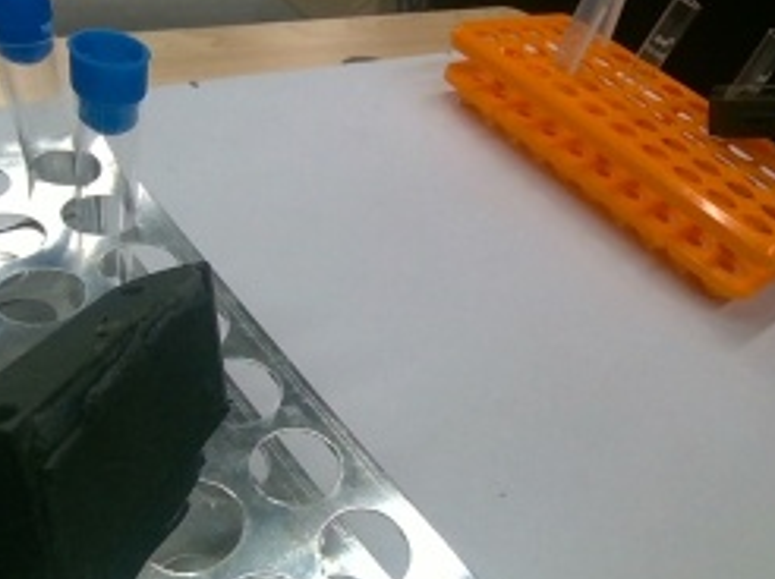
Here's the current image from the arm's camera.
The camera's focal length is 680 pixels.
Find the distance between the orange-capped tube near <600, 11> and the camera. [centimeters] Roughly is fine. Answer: 40 centimeters
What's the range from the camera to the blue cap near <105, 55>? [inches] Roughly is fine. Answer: 6 inches
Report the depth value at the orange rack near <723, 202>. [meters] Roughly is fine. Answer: 0.36 meters
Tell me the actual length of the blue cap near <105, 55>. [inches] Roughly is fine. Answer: 1 inch
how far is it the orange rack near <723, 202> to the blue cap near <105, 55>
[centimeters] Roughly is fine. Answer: 30 centimeters
